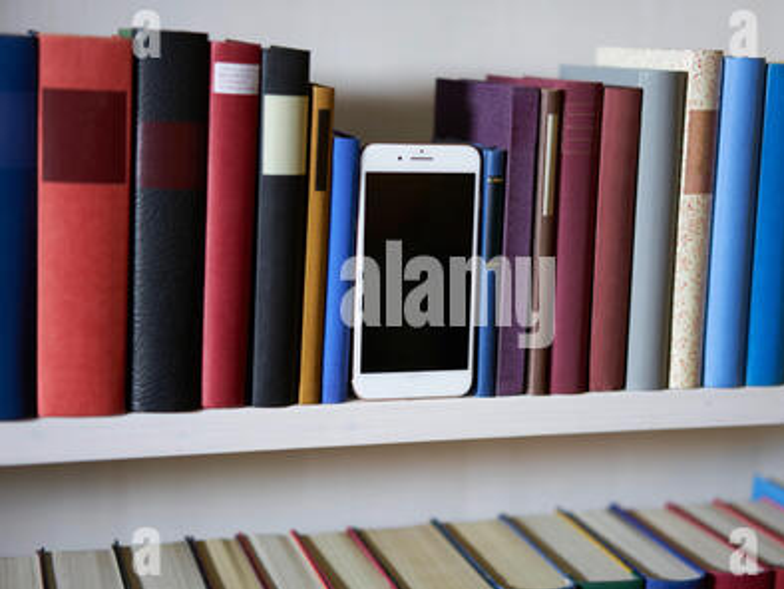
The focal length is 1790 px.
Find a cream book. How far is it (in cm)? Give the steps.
Position in the image: (691, 194)
Edge pixels: (679, 50), (695, 385)
Size in the image = √((695 - 679)² + (385 - 50)²) = 335 px
True size ≈ 21.4 cm
Depth = focal length · true size / size in the image = 1790 · 21.4 / 335 = 114.3 cm
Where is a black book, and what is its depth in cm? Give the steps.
Position in the image: (168, 223)
Edge pixels: (164, 410), (176, 32)
Size in the image = √((176 - 164)² + (410 - 32)²) = 378 px
True size ≈ 21.8 cm
Depth = focal length · true size / size in the image = 1790 · 21.8 / 378 = 103.2 cm
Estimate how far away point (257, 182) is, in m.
1.052
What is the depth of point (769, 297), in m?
1.168
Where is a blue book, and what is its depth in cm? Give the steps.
Position in the image: (735, 221)
Edge pixels: (723, 385), (743, 58)
Size in the image = √((743 - 723)² + (385 - 58)²) = 328 px
True size ≈ 21.0 cm
Depth = focal length · true size / size in the image = 1790 · 21.0 / 328 = 114.6 cm
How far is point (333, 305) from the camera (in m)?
1.081
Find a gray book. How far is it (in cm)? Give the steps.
Position in the image: (651, 215)
Edge pixels: (647, 72), (655, 387)
Size in the image = √((655 - 647)² + (387 - 72)²) = 315 px
True size ≈ 20.0 cm
Depth = focal length · true size / size in the image = 1790 · 20.0 / 315 = 113.7 cm
